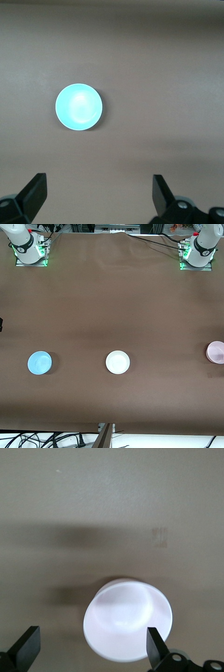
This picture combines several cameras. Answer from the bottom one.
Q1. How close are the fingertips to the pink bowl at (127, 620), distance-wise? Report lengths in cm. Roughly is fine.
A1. 13

